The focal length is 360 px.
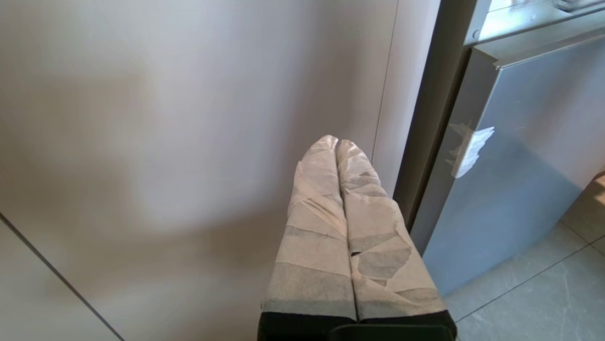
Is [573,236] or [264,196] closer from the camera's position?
[264,196]

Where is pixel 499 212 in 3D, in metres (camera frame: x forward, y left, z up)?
(0.771, -0.419, -0.089)

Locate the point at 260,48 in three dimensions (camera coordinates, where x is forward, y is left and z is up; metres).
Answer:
(0.369, 0.044, 0.124)

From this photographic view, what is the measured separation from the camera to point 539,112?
0.56 metres

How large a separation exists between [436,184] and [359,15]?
0.34m

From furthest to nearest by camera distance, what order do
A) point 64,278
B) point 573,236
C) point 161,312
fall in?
1. point 573,236
2. point 161,312
3. point 64,278

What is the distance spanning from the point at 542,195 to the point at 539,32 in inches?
18.60

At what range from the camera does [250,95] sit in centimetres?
40.1

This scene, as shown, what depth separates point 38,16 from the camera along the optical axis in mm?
277

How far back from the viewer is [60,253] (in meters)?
0.44

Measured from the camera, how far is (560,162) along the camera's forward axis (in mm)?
747

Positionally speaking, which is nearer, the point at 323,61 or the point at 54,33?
the point at 54,33

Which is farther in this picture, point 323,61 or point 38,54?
point 323,61

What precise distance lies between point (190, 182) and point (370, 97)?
0.26 m

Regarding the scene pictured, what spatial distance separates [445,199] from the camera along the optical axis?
602 millimetres

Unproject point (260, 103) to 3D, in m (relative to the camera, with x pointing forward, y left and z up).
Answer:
(0.415, 0.049, 0.077)

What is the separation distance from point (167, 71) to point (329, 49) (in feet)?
0.58

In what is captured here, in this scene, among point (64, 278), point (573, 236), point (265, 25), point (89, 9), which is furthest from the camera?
point (573, 236)

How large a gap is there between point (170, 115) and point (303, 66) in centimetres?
15.3

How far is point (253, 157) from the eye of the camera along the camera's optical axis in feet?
1.52

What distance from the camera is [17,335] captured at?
1.668 feet

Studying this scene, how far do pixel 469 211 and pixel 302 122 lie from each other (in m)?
0.41

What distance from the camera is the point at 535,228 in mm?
1016
